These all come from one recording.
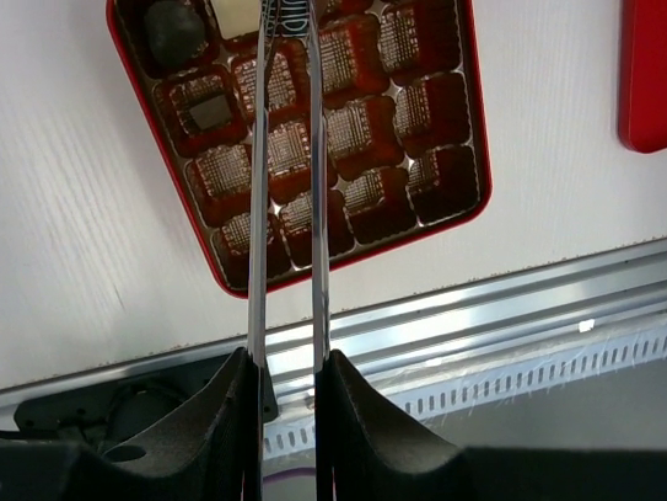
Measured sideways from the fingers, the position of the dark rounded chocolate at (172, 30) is 2.5in left.
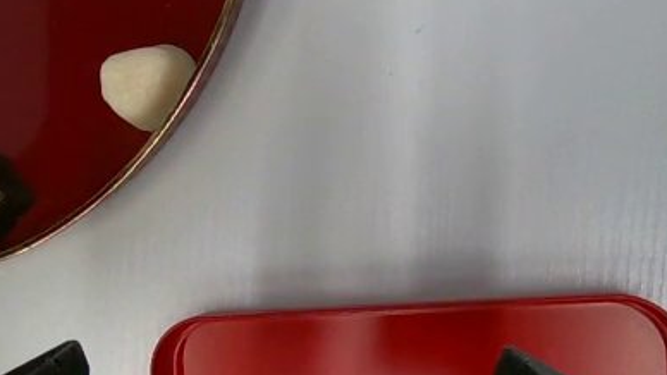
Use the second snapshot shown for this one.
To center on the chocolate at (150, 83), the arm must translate left.
